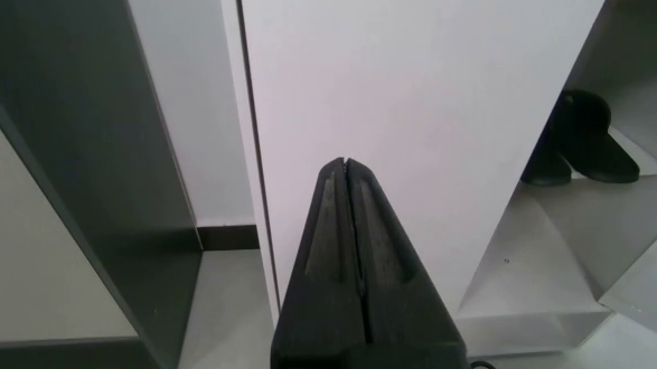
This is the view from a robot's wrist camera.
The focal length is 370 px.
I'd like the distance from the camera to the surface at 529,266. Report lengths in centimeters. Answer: 54.9 centimeters.
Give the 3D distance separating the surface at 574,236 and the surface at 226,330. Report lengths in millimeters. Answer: 570 millimeters.
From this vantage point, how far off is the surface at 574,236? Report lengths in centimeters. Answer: 55.9 centimeters.
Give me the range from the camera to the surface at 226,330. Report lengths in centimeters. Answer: 60.1 centimeters.
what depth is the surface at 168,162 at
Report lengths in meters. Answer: 0.559 meters.
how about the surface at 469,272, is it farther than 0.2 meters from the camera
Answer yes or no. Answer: Yes.
